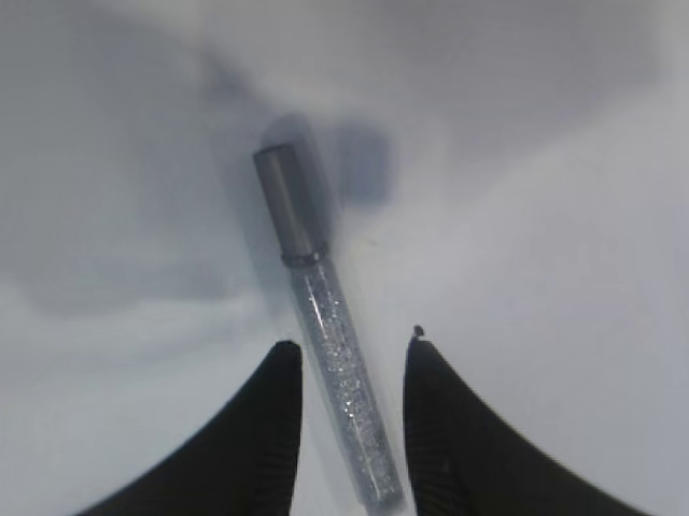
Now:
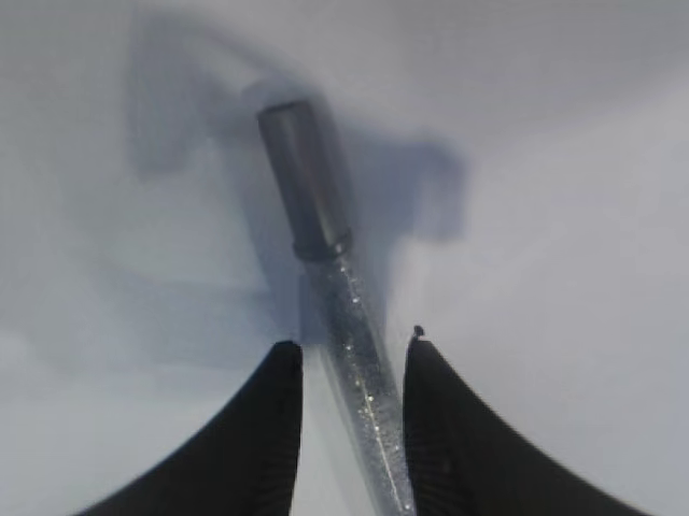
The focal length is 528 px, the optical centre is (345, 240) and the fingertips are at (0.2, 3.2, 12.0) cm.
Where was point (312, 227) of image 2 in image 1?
[296, 241]
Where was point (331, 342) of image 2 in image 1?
[317, 335]
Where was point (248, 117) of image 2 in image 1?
[246, 155]
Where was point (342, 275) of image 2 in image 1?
[320, 278]
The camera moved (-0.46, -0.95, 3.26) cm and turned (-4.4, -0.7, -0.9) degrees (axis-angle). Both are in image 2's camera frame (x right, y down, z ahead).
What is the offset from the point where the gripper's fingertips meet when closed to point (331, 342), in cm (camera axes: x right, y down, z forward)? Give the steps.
In image 1: (317, 335)
Lens distortion: small
Without the rotation = (317, 335) rotated by (4.4, 0.7, 0.9) degrees = (323, 293)
Disparity in y = 293 - 342 = -49 px
Pixels from centre = 293 - 240 = 53 px
Depth = (focal length · move down - pixels from centre · move ahead) / disparity = (528 · (-0.95) - 53 · 3.26) / (-49) = (-501.6 - 172.78) / (-49) = -674.38 / (-49) = 13.8 cm
Right of the camera = (x - centre x) · depth / focal length = (331 - 345) · 13.8 / 528 = -0.4 cm
Down from the camera = (y - centre y) · depth / focal length = (342 - 240) · 13.8 / 528 = 2.7 cm
Offset = (right, down, depth) - fingertips = (-0.4, 2.7, 13.8) - (0.2, 3.2, 12.0) = (-0.6, -0.5, 1.8) cm
If I closed now, would that point be between the fingertips? no
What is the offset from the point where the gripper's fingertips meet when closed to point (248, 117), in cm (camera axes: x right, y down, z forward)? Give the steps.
In image 1: (246, 155)
Lens distortion: small
Without the rotation = (246, 155) rotated by (4.4, 0.7, 0.9) degrees = (253, 112)
Disparity in x = 253 - 248 = 5 px, too small to triangulate
Depth by eye ≈ 11.5 cm
Right of the camera = (x - centre x) · depth / focal length = (248 - 345) · 11.5 / 528 = -2.1 cm
Down from the camera = (y - centre y) · depth / focal length = (117 - 240) · 11.5 / 528 = -2.7 cm
Offset = (right, down, depth) - fingertips = (-2.1, -2.7, 11.5) - (0.2, 3.2, 12.0) = (-2.3, -5.9, -0.5) cm
If I closed now, would that point be between the fingertips? no
